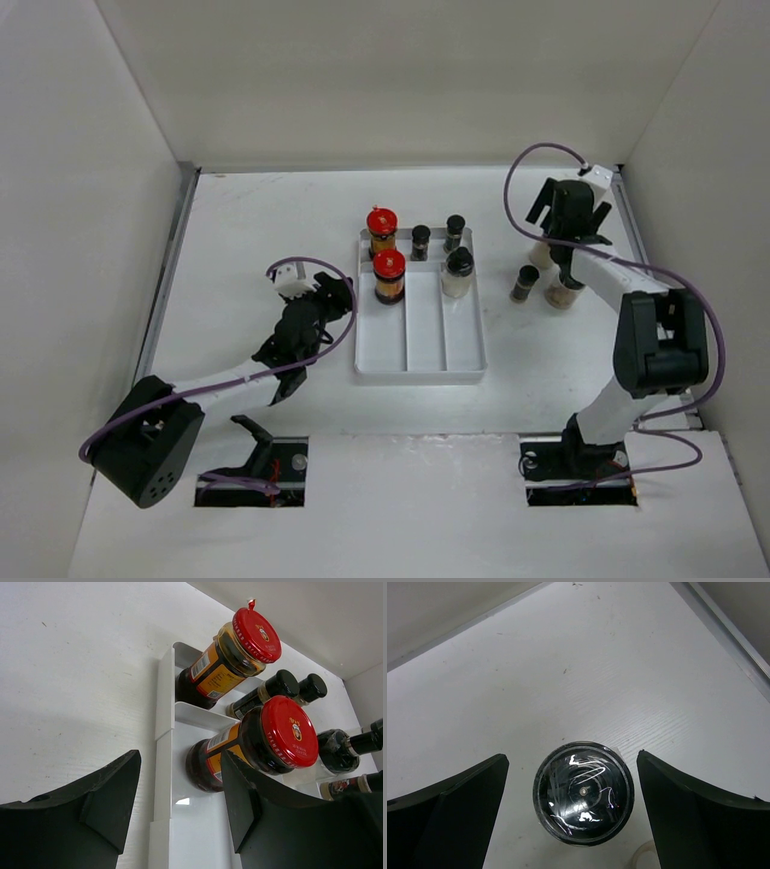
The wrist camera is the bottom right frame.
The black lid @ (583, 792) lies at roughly 14.3cm from the camera.
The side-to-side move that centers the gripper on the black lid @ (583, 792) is 0.7cm to the right.
